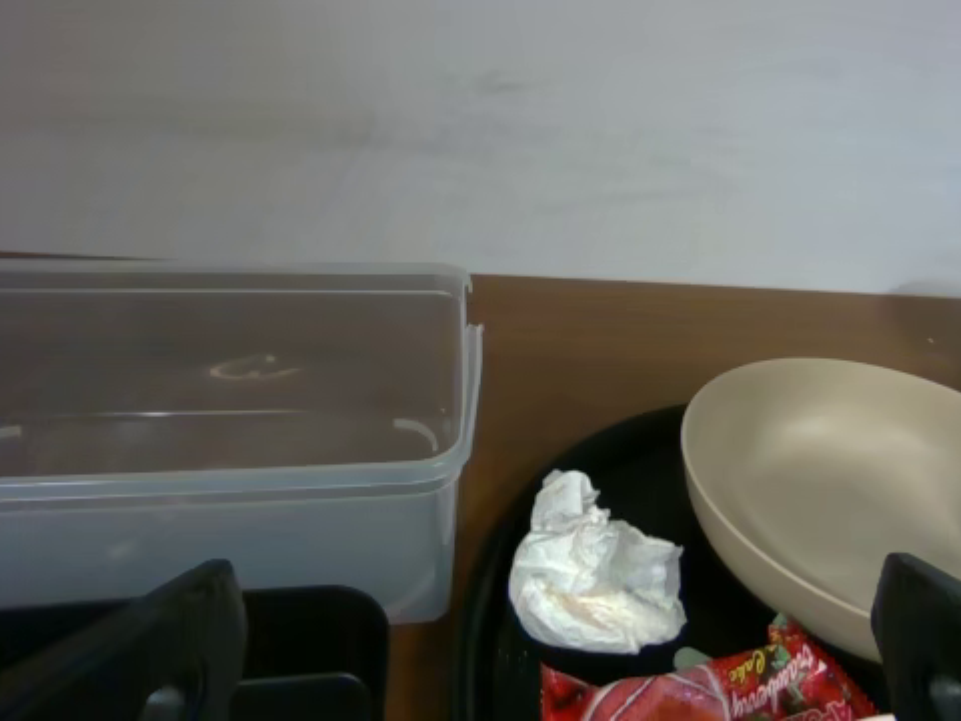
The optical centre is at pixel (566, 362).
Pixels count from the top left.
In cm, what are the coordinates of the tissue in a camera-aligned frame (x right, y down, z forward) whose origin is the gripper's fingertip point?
[1.2, 7.3, 19.3]
